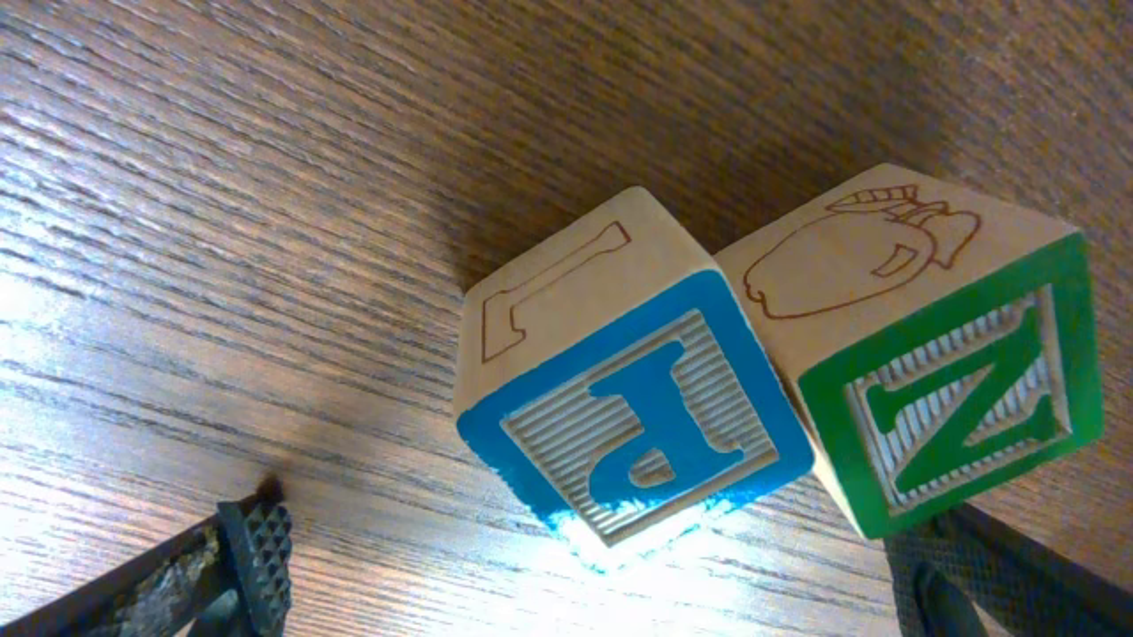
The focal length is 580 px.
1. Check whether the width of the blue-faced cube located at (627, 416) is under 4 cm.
yes
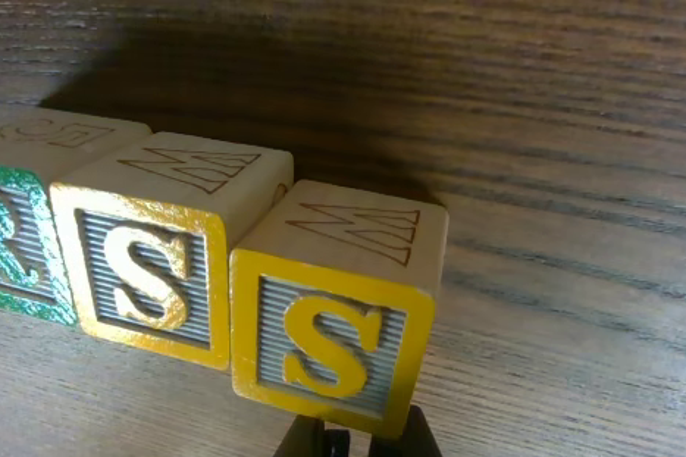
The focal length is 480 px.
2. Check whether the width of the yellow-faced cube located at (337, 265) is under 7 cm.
yes
